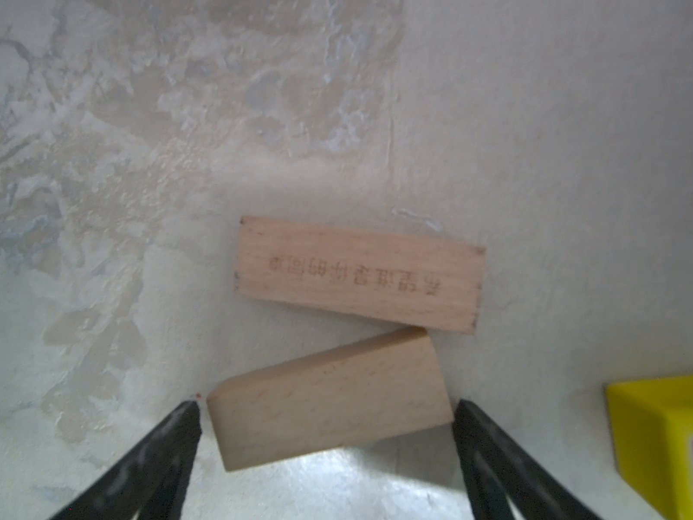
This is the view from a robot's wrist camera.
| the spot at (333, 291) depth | 9.1 cm. |
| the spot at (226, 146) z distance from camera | 10.7 cm. |
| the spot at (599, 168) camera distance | 9.7 cm. |
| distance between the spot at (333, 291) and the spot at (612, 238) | 8.8 cm. |
